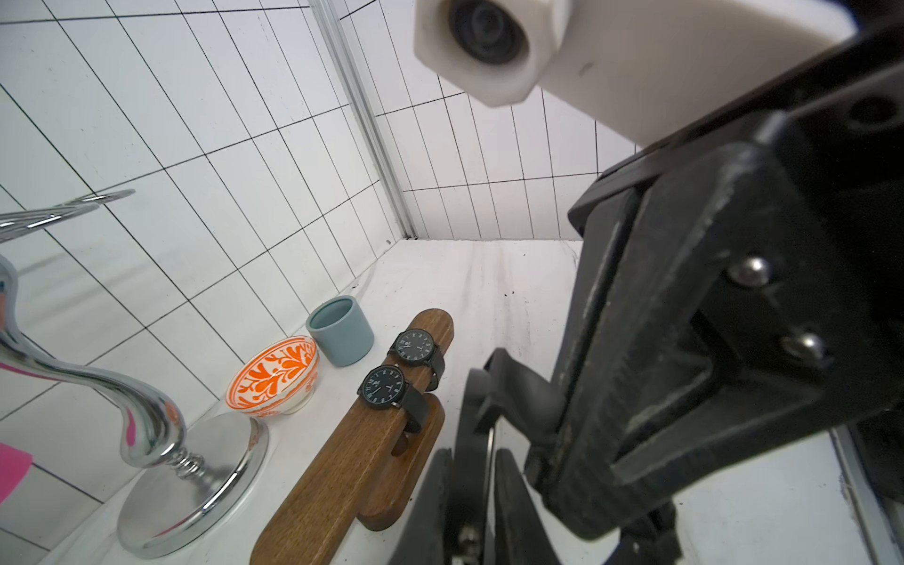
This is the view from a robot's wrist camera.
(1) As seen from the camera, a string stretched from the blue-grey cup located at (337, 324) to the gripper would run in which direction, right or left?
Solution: Right.
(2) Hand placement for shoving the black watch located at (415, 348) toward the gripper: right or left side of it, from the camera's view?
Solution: Left.
